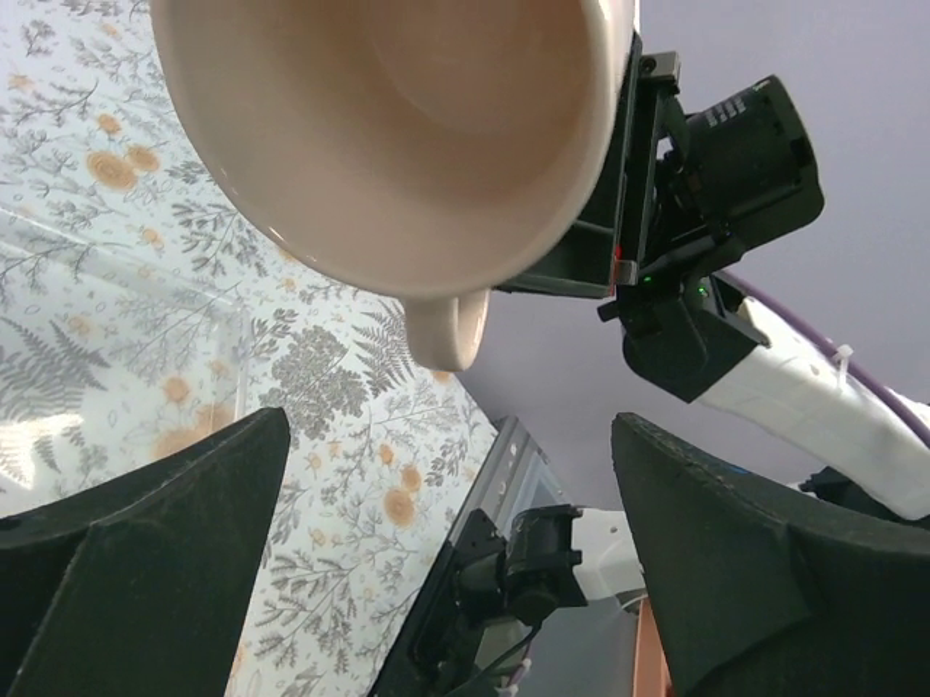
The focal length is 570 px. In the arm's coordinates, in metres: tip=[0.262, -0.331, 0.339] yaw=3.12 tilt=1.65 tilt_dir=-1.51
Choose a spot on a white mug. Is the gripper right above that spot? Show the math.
White mug: at (414, 144)
Going straight down, the gripper lands at: (7, 681)
Gap right in the picture: about -0.042 m (measured in the arm's xy plane; from this camera angle, the point appears right of the landing spot)
Gap up in the picture: about 0.060 m
Picture right, in the arm's axes = (cos(yaw), sin(yaw)) = (cos(3.12), sin(3.12)) = (-1.000, 0.022)
Picture up, in the arm's axes = (-sin(yaw), cos(yaw)) = (-0.022, -1.000)
Move = gap right * picture right + gap up * picture up = -0.042 * (-1.000, 0.022) + 0.060 * (-0.022, -1.000) = (0.041, -0.061) m
New position = tip + move = (0.262, -0.331) + (0.041, -0.061) = (0.303, -0.392) m
Length of the move = sqrt(0.041^2 + (-0.061)^2) = 0.073 m
Lined up (within 0.02 m)? 0.073 >= 0.02, so no
